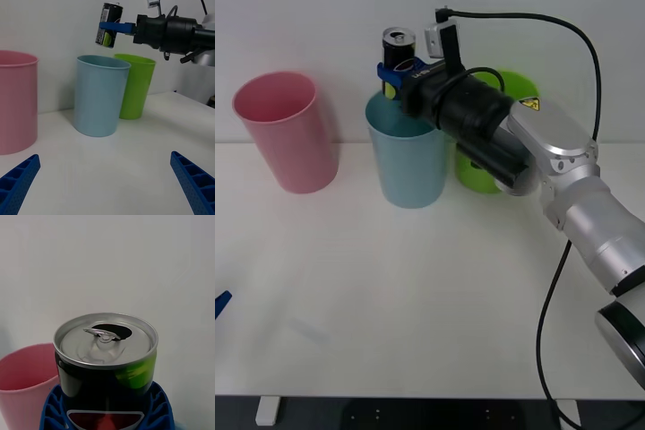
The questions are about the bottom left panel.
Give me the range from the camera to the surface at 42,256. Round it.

15 inches

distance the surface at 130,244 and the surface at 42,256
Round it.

9 inches

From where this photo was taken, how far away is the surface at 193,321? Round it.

9 inches

